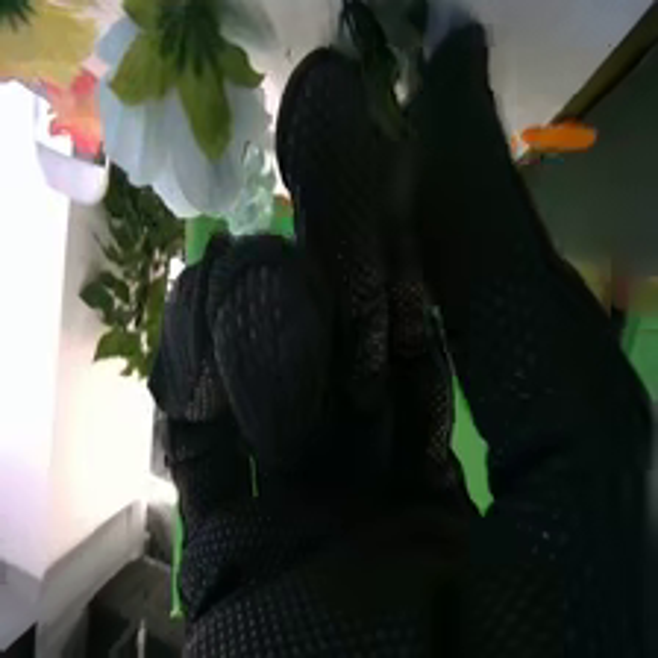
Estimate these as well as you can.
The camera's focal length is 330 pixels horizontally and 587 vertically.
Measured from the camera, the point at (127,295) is 2.5 m away.
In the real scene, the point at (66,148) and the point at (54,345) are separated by 0.8 m, point to point.
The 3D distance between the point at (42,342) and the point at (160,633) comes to 1.5 m.
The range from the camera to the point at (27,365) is 2.3 m.
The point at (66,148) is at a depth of 2.1 m.
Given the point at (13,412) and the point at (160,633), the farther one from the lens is the point at (160,633).
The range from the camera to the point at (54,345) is 2.3 m.
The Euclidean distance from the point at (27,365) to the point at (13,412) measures 0.2 m.
